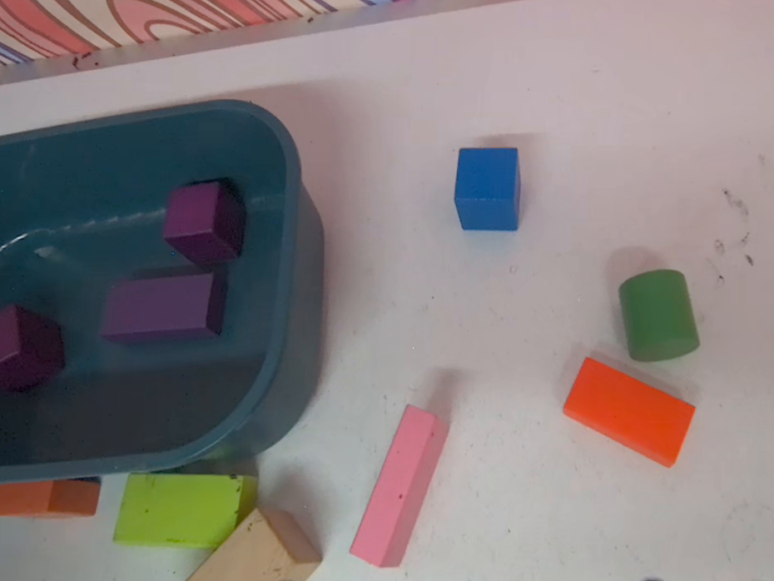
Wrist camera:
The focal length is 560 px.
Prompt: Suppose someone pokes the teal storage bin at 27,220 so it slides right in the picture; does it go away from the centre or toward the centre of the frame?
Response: Toward the centre.

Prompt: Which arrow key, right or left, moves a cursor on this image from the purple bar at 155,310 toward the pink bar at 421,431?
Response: Right.

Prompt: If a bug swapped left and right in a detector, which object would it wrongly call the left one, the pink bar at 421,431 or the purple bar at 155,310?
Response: The pink bar.

